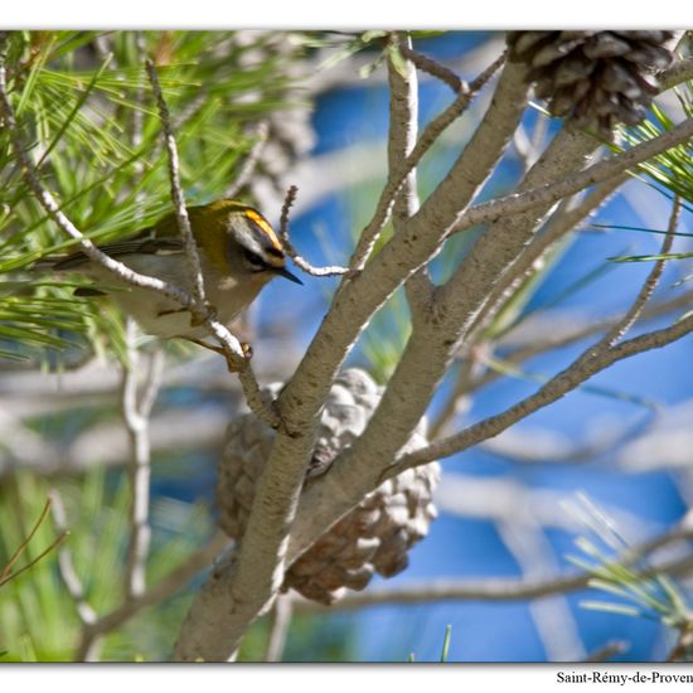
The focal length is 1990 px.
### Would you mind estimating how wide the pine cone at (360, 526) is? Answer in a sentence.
Measured across, the pine cone at (360, 526) comes to 6.9 cm.

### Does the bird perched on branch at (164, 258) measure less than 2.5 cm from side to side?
no

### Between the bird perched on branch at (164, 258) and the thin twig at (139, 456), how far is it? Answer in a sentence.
Taking depth into account, the thin twig at (139, 456) and the bird perched on branch at (164, 258) are 7.9 cm apart.

